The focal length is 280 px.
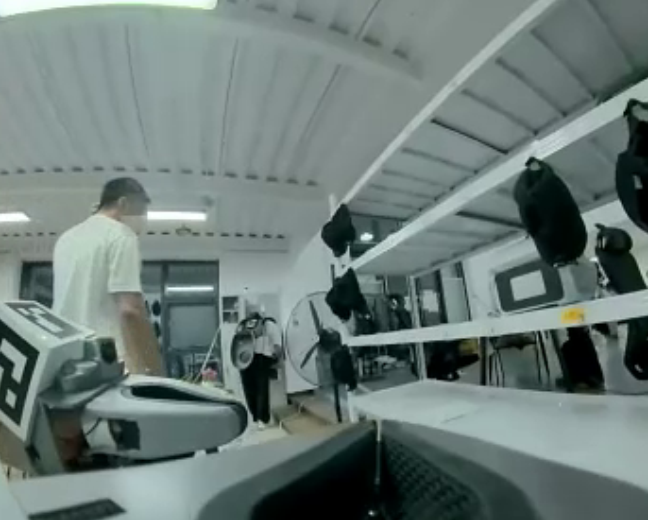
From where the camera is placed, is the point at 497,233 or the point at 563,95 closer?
the point at 563,95

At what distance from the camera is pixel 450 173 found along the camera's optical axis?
146.8cm

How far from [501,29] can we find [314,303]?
2.413 m

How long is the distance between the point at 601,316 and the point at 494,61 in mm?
848

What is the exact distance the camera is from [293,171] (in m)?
3.293

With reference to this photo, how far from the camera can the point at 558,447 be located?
53.5 cm

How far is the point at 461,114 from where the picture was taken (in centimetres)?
101.1

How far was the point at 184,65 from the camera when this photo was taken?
1808 millimetres

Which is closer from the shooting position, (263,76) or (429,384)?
(429,384)

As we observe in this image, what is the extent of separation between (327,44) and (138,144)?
6.738ft

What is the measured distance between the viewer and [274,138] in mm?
2727

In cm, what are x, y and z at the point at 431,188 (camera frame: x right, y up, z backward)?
(64.4, 45.1, -164.6)

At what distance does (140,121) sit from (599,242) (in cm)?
346.4

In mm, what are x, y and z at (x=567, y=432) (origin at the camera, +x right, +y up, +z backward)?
(741, -537, -593)

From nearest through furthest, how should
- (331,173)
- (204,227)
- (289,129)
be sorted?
(289,129), (331,173), (204,227)

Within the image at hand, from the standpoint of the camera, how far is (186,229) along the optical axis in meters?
4.637

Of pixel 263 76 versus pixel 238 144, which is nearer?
pixel 263 76

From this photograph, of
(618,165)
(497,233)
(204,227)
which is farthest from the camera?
(204,227)

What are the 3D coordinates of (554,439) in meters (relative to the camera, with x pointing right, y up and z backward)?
(0.668, -0.536, -0.578)

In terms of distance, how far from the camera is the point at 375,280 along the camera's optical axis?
223.96 inches

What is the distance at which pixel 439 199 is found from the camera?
1784mm

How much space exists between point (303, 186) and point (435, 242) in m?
2.575

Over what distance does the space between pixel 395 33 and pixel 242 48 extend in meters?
1.019
